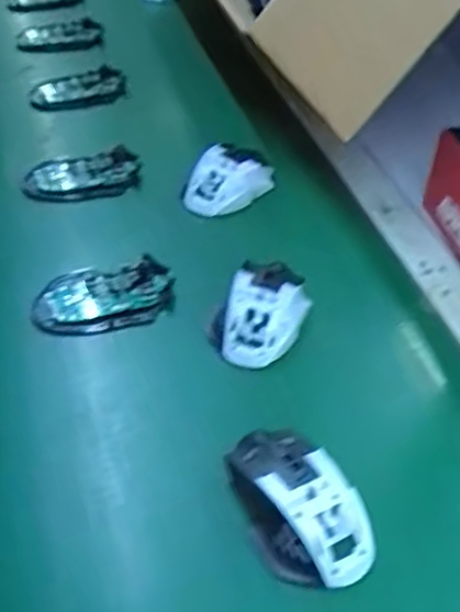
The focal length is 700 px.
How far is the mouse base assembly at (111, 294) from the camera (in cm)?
59.5
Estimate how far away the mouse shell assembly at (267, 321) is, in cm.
58.0
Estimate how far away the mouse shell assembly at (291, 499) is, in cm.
45.2
